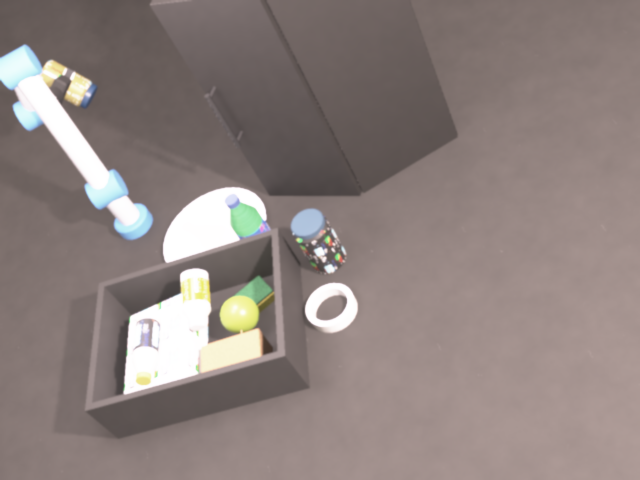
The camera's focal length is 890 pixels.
From the lens, the jar located at 77,87 is about 7 feet away.
Seen from the camera, of the bottle located at 195,298 and pixel 151,49 the further one is pixel 151,49.
From the viewpoint of this photo, pixel 125,198 is 7 feet away.
Pixel 400,33 sits 5 feet from the camera.
Pixel 325,74 is at a depth of 5 feet.
Pixel 318,187 has a depth from the camera of 6 feet.
